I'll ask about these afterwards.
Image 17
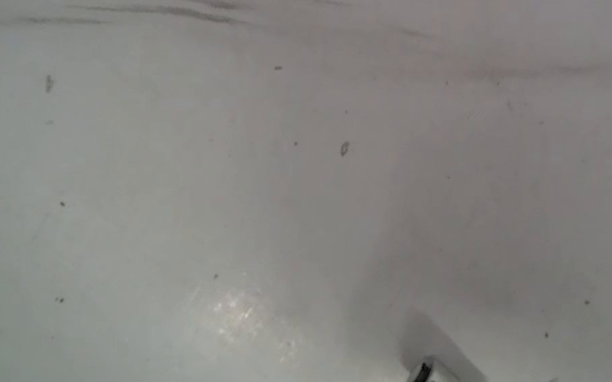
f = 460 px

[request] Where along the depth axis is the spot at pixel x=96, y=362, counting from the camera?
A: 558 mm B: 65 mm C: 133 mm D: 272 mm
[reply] C
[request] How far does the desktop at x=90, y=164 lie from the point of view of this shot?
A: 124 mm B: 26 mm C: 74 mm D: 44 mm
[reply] A
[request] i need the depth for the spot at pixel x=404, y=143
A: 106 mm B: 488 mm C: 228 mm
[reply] A
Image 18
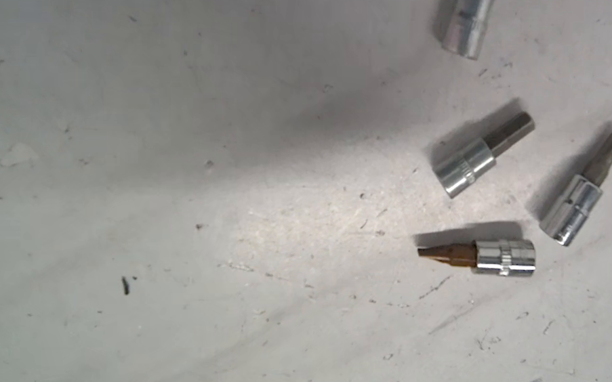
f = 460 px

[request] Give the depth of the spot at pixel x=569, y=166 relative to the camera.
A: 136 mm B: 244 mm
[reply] A
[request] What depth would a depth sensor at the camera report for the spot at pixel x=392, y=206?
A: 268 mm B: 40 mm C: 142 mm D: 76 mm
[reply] C
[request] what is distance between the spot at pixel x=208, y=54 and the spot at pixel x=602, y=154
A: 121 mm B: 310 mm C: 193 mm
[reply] A
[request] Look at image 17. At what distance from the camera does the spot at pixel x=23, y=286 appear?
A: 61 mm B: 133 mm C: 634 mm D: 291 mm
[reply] B
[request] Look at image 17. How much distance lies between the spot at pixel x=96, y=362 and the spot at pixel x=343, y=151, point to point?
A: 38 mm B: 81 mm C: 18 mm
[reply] B
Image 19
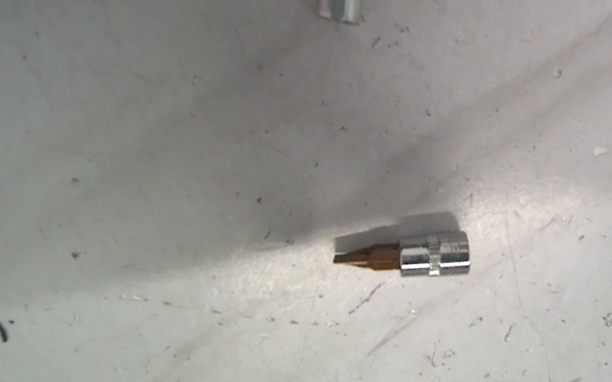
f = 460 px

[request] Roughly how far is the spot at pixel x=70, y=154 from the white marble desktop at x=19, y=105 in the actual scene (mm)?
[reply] 14 mm
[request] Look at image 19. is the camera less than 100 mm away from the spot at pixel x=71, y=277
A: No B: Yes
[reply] A
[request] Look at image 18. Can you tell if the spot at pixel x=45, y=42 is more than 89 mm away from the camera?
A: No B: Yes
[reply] B
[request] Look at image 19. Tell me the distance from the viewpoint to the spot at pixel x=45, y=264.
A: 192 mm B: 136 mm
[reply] B
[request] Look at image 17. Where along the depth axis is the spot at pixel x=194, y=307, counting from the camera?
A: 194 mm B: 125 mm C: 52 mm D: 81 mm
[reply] B
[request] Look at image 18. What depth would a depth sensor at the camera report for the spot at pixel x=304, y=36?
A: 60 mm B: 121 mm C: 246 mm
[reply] B
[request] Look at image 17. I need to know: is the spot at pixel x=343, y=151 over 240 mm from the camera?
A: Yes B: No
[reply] B
